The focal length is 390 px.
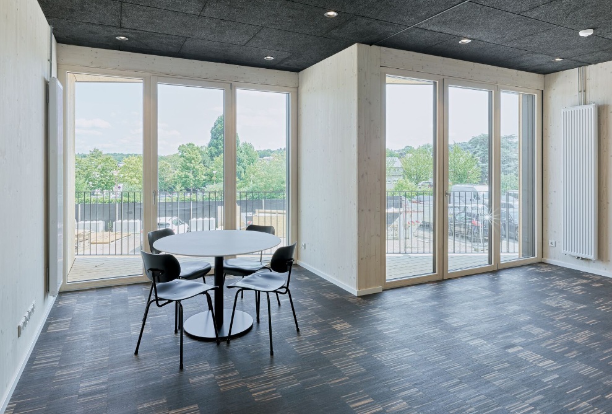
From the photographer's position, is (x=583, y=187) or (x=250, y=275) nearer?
(x=250, y=275)

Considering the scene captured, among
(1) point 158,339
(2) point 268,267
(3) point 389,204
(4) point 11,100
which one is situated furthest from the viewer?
(3) point 389,204

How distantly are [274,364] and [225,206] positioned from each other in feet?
9.60

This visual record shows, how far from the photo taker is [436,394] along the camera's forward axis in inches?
94.6

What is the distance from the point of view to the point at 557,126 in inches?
227

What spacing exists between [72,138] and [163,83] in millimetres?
1312

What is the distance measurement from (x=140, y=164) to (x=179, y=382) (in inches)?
124

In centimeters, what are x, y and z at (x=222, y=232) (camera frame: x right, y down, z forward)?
(-84, 26, 396)

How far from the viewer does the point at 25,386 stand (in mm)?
2477

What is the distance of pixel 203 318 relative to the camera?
11.9ft

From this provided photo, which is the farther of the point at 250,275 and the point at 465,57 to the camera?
the point at 465,57

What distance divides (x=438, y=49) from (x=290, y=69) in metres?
2.00

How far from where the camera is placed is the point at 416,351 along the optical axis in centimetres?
299

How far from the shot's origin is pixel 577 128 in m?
5.43

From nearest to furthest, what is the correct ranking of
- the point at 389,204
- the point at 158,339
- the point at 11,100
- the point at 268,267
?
the point at 11,100, the point at 158,339, the point at 268,267, the point at 389,204

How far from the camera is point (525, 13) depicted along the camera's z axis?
141 inches

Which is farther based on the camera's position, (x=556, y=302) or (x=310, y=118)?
(x=310, y=118)

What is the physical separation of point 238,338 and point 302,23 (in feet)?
9.64

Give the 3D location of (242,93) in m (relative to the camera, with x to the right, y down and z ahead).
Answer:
(-0.88, -1.57, 5.48)

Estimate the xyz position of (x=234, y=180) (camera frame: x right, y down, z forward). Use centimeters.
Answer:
(-97, -36, 538)

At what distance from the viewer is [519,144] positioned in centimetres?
581

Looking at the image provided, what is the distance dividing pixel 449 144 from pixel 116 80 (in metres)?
4.23

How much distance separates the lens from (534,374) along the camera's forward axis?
263 cm
